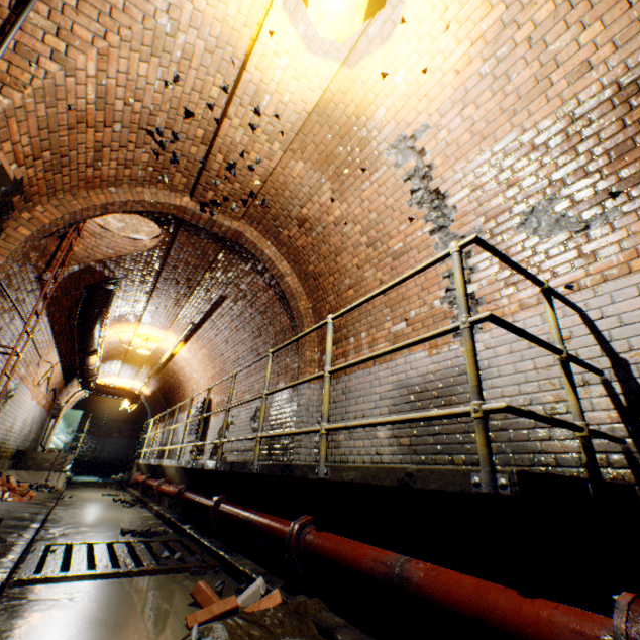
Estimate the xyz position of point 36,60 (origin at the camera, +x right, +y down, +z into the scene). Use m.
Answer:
(-2.45, -2.25, 2.80)

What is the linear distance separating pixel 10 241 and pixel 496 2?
545 centimetres

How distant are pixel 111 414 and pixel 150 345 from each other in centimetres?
1553

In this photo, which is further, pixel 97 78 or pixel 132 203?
pixel 132 203

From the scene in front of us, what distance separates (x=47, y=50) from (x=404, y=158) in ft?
11.6

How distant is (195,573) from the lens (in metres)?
2.99

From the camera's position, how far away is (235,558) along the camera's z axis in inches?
124

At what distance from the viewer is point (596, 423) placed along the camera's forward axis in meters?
2.27

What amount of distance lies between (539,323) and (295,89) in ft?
11.4

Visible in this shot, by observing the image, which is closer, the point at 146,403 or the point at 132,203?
the point at 132,203

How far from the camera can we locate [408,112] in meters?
3.53

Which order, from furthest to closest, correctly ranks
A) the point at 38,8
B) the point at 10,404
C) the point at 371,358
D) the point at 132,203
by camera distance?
the point at 10,404, the point at 132,203, the point at 38,8, the point at 371,358

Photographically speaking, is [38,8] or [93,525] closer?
[38,8]

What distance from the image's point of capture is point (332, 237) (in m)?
5.03

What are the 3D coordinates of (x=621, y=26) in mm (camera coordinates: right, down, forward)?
(2237, -2178, 2391)

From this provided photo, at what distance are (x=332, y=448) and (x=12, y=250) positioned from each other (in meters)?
4.65

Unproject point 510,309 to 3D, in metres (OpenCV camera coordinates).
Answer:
(1.77, -0.10, 3.00)

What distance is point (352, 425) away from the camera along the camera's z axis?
226cm

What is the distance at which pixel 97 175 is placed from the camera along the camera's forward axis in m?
4.25

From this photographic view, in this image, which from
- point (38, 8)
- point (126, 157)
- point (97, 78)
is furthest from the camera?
point (126, 157)

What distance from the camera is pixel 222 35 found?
3219mm

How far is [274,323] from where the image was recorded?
6.99m

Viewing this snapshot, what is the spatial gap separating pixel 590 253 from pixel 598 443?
1445 mm
